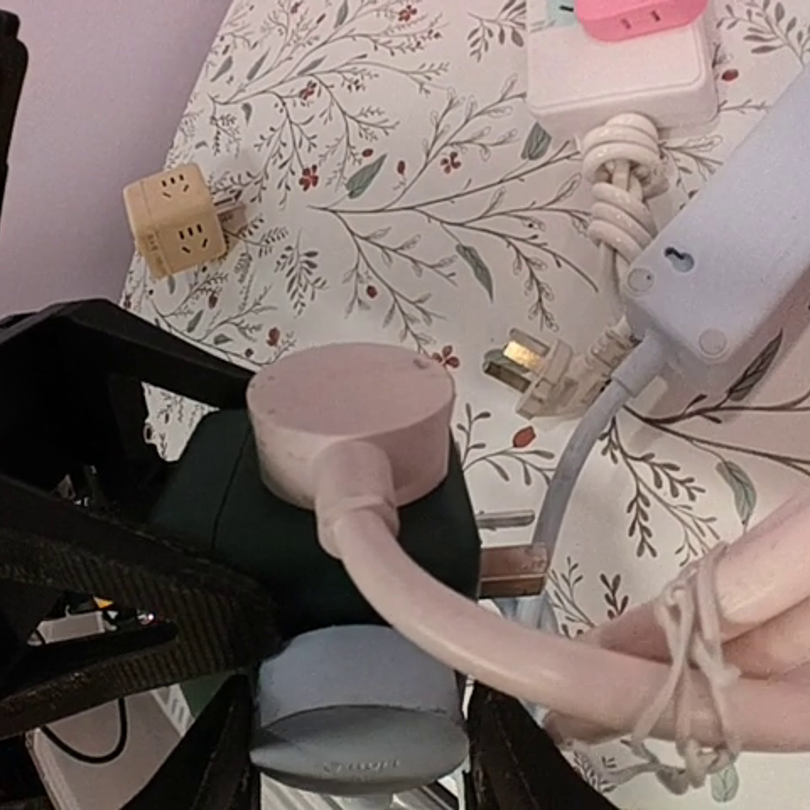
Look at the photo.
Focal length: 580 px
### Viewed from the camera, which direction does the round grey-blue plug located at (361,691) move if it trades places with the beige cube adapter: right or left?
left

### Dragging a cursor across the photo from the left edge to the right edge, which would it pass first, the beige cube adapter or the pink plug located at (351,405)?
the beige cube adapter

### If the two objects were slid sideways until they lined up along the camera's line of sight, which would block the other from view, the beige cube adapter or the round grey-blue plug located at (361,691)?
the round grey-blue plug

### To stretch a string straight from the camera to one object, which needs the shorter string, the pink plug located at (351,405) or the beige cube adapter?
the pink plug

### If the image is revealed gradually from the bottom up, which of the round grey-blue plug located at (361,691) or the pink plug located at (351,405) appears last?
the pink plug

